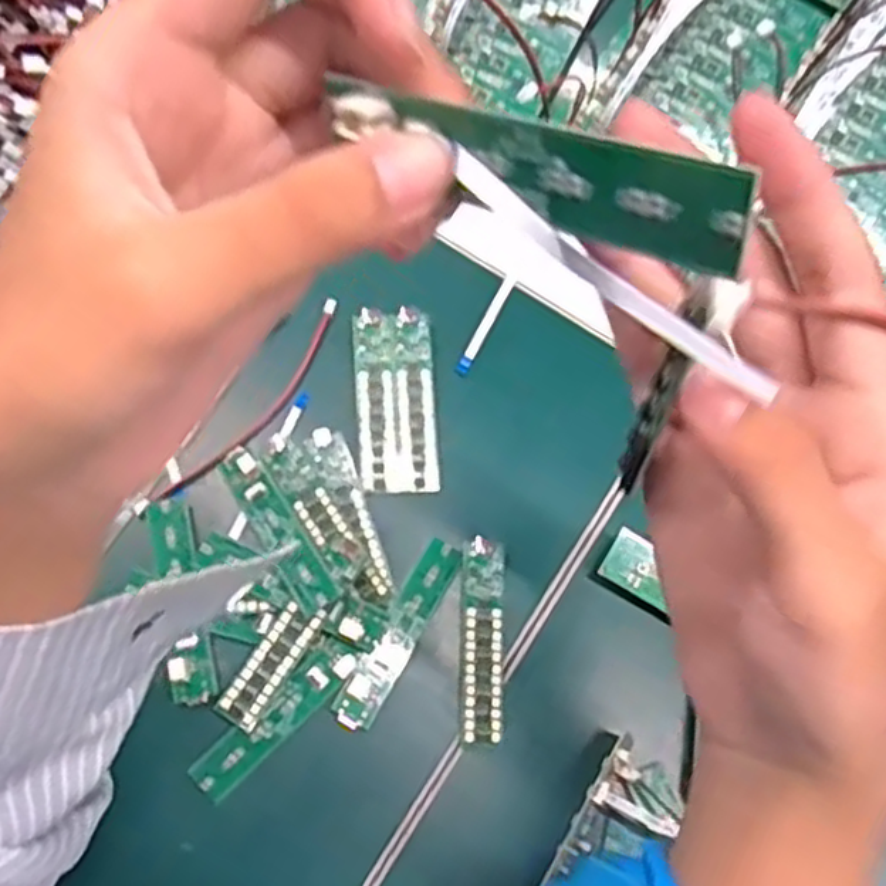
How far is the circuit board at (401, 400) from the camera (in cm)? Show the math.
Edge pixels: (390, 313), (400, 494)
True size ≈ 8.2 cm
Apparent size = √((400 - 390)² + (494 - 313)²) = 181 px
Focal length ≈ 910 px
Depth = focal length · true size / apparent size = 910 · 8.2 / 181 = 41.2 cm
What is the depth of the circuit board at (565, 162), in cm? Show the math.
Edge pixels: (326, 93), (756, 194)
True size ≈ 7.1 cm
Apparent size = √((756 - 326)² + (194 - 93)²) = 442 px
Depth = focal length · true size / apparent size = 910 · 7.1 / 442 = 14.6 cm
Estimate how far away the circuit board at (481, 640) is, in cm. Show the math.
Edge pixels: (482, 537), (480, 745)
True size ≈ 8.6 cm
Apparent size = √((482 - 480)² + (745 - 537)²) = 208 px
Depth = focal length · true size / apparent size = 910 · 8.6 / 208 = 37.6 cm
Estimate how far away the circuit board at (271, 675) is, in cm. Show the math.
Edge pixels: (319, 609), (236, 727)
True size ≈ 5.8 cm
Apparent size = √((319 - 236)² + (727 - 609)²) = 144 px
Depth = focal length · true size / apparent size = 910 · 5.8 / 144 = 36.7 cm
